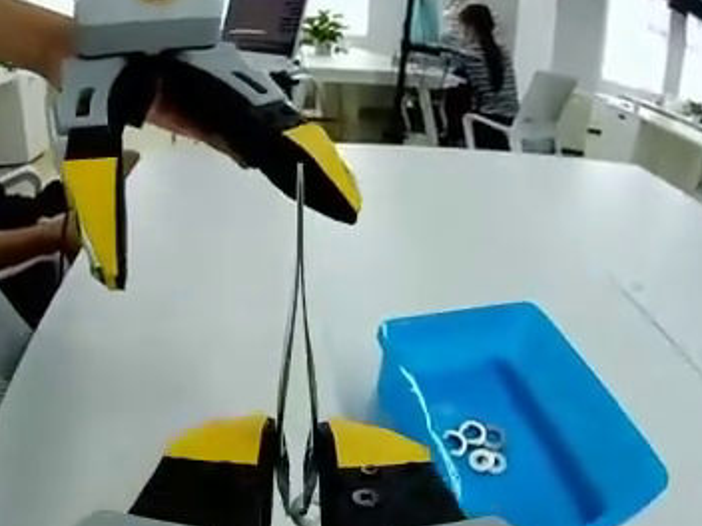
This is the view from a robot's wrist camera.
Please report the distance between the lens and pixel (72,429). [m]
0.200 metres

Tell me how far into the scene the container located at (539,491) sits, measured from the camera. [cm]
20.5 centimetres

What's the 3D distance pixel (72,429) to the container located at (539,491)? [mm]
279 millimetres

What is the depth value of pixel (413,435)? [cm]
21.1 centimetres

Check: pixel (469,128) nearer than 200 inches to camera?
yes

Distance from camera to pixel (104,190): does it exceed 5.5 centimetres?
yes

